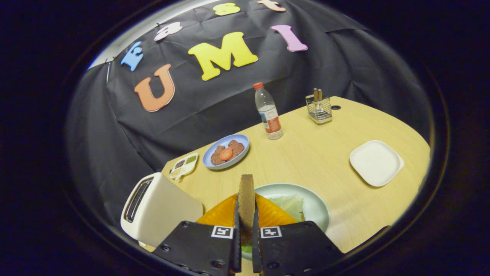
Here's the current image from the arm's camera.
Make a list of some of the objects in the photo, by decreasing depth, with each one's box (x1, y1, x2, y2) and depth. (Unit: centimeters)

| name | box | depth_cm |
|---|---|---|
| blue plate | [202, 134, 250, 170] | 51.6 |
| brown meat patty | [211, 140, 244, 165] | 46.9 |
| tomato slice | [219, 147, 233, 161] | 44.4 |
| metal wire basket | [305, 95, 332, 124] | 41.8 |
| clear plastic bottle | [253, 82, 283, 140] | 38.9 |
| light green plate | [242, 183, 329, 260] | 16.6 |

